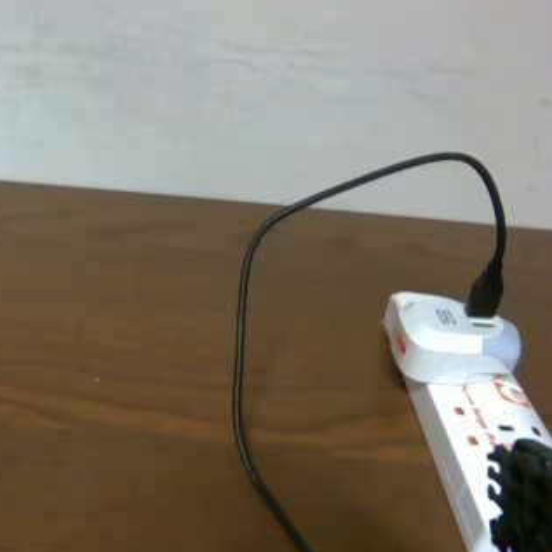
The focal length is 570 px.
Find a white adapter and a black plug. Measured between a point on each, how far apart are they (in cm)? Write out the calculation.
White adapter: pixel (457, 350), depth ≈ 32.2 cm
Black plug: pixel (486, 288), depth ≈ 33.7 cm
Difference in the image plane ≈ 4.4 cm
Depth difference = 33.7 - 32.2 = 1.5 cm
Total distance = sqrt(difference in the image plane^2 + depth difference^2) = sqrt(4.4^2 + 1.5^2) = 4.6 cm
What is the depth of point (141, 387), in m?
0.351
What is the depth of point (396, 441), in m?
0.324
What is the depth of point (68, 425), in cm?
32.1
